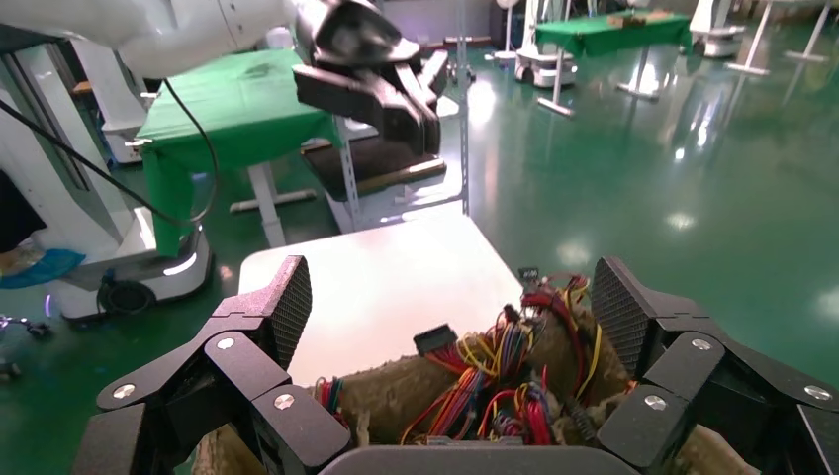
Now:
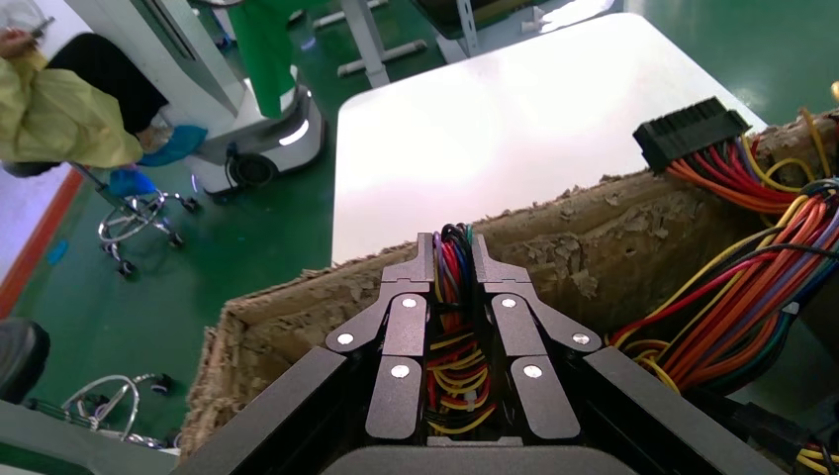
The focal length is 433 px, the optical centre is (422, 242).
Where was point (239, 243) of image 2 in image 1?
[97, 375]
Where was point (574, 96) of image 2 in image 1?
[422, 272]
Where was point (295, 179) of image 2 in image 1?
[172, 309]
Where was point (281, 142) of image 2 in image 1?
[165, 272]
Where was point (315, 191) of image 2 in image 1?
[190, 322]
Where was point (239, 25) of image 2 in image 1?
[151, 174]
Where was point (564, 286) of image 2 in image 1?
[385, 408]
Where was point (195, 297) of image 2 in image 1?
[24, 440]
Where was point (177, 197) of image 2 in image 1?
[23, 321]
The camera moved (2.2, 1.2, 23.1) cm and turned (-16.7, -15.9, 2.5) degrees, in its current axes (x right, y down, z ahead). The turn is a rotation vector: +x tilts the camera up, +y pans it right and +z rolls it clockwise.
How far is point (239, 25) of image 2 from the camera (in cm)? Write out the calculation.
Match in image 1: (151, 174)
Lens distortion: small
With the camera's turn undone = (151, 174) rotated by (16.7, 15.9, -2.5) degrees = (277, 61)
Shift in x = 277 - 239 = 38 px
Pixels from centre = 277 - 422 = -145 px
Depth = (focal length × move right - pixels from centre × move ahead) / shift = (433 × 2.2 - (-145) × 23.1) / 38 = (952.6 - (-3349.5)) / 38 = 4302.1 / 38 = 113.2 cm
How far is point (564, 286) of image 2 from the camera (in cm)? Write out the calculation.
Match in image 1: (385, 408)
Lens distortion: small
With the camera's turn undone = (385, 408) rotated by (16.7, 15.9, -2.5) degrees = (510, 274)
Shift in x = 510 - 564 = -54 px
Pixels from centre = 510 - 422 = 88 px
Depth = (focal length × move right - pixels from centre × move ahead) / shift = (433 × 2.2 - 88 × 23.1) / (-54) = (952.6 - 2032.8) / (-54) = -1080.2 / (-54) = 20.0 cm
